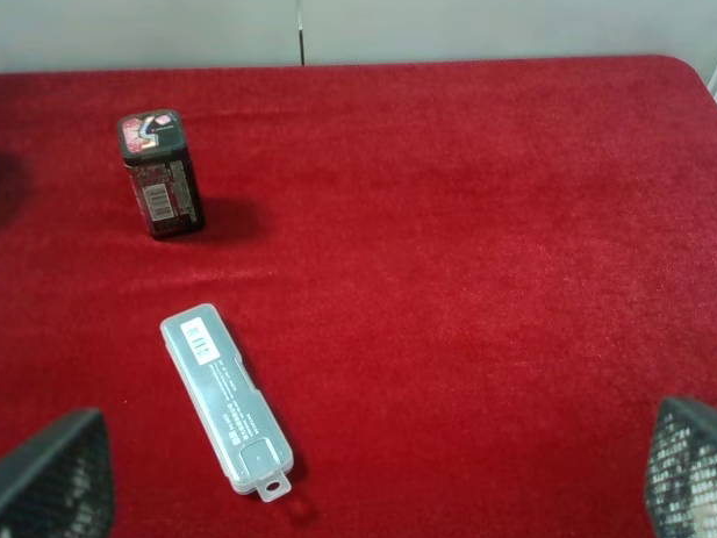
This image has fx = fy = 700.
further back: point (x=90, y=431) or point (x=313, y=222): point (x=313, y=222)
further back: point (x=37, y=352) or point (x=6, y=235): point (x=6, y=235)
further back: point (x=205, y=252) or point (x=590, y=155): point (x=590, y=155)
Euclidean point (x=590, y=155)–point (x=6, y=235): 445 mm
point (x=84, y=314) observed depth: 454 mm
